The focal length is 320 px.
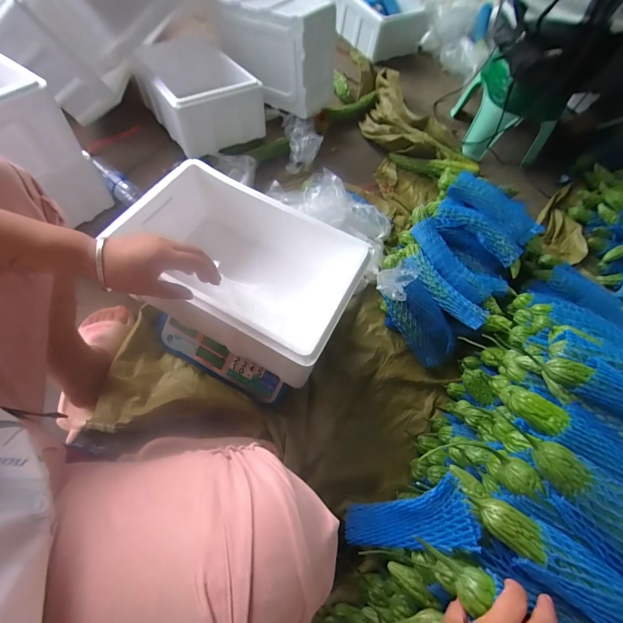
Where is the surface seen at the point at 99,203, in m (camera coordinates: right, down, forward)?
(-0.537, -0.273, 0.803)

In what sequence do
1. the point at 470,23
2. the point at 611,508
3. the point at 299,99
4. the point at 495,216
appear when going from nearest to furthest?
the point at 611,508, the point at 495,216, the point at 299,99, the point at 470,23

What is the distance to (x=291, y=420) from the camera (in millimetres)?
640

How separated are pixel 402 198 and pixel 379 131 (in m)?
0.288

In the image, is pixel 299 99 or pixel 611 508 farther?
pixel 299 99

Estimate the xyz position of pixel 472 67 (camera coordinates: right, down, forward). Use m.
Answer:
(0.718, -1.086, 1.412)

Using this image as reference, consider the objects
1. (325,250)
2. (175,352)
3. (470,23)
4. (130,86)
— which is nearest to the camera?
(325,250)

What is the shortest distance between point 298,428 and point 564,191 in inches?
46.84

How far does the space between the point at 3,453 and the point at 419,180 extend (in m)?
1.142

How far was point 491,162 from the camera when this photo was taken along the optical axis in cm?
112.6

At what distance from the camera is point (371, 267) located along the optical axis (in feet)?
2.545

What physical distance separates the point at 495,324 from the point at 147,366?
0.747 metres

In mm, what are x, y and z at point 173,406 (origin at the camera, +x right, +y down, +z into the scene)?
(-270, 186, 621)

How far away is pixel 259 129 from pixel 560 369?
0.970 m

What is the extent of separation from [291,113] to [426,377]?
0.901m

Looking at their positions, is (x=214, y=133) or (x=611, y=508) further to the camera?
(x=214, y=133)

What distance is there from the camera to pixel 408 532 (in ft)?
1.404

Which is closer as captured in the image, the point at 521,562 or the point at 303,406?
the point at 521,562

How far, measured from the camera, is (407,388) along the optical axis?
73.8 cm

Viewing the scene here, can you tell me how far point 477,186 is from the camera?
0.775 m

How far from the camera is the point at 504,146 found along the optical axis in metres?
1.086

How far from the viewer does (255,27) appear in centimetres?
91.0

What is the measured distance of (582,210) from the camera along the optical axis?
3.406ft
